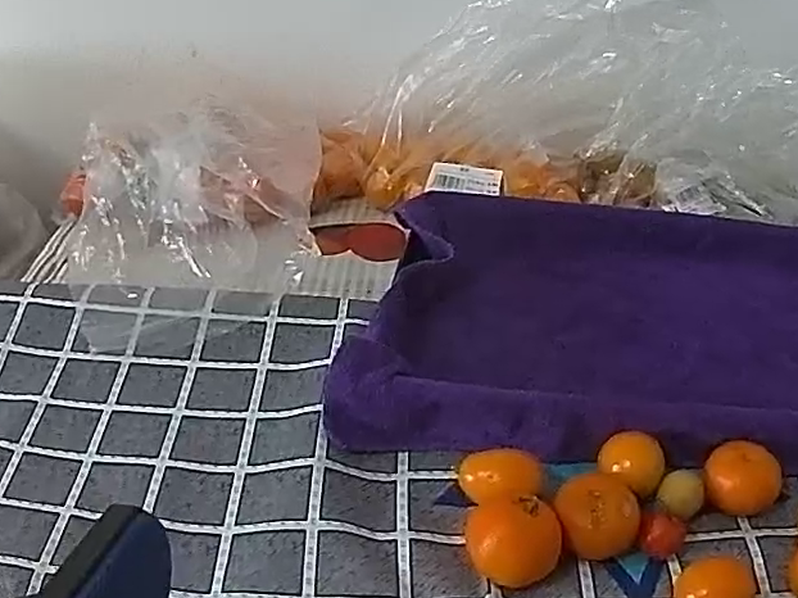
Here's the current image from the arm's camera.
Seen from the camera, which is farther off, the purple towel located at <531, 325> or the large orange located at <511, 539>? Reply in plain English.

The purple towel sits farther back.

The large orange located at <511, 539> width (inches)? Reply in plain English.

Somewhere near 1.6 inches.

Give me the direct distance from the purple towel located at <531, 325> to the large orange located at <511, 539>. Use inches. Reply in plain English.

My estimate is 7.3 inches.

